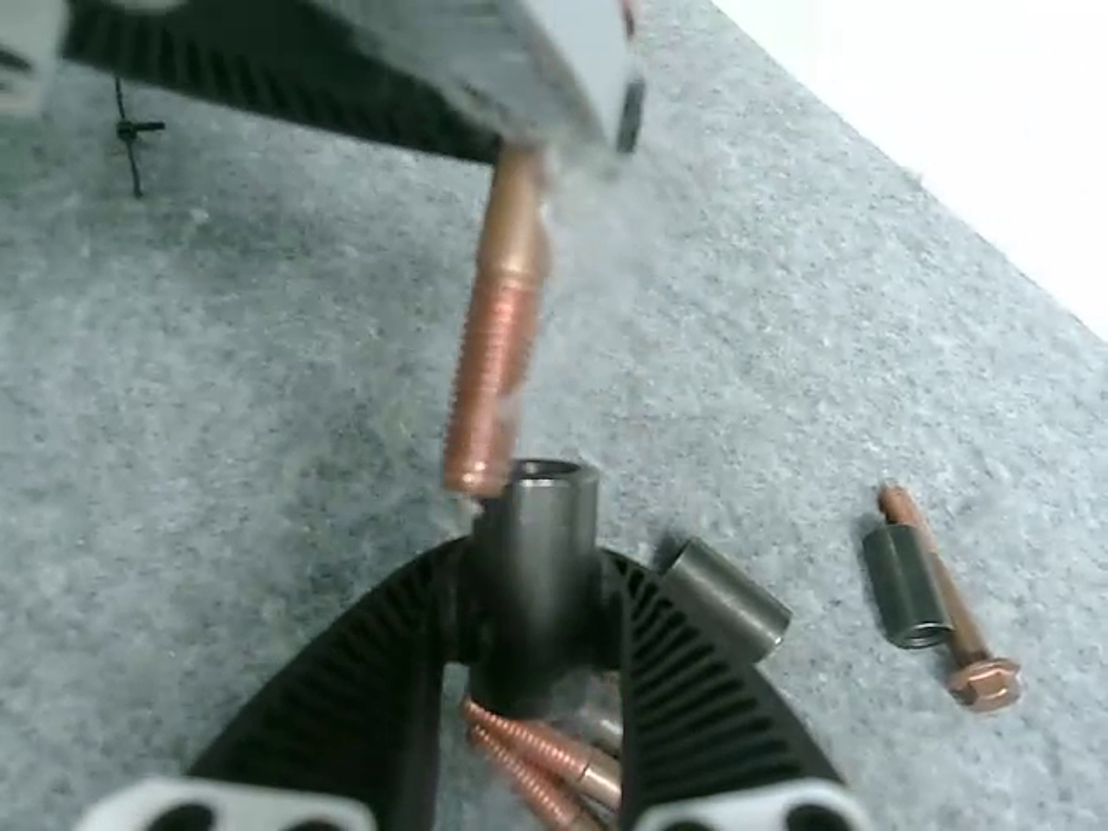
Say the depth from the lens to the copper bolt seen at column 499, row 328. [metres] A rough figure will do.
0.10 metres
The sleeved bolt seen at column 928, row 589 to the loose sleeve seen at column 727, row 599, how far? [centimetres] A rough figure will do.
7 centimetres
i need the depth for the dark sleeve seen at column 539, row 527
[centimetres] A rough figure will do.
11 centimetres
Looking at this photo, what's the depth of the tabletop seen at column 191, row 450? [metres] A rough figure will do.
0.19 metres
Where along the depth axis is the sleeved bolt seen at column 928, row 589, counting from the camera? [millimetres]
223 millimetres
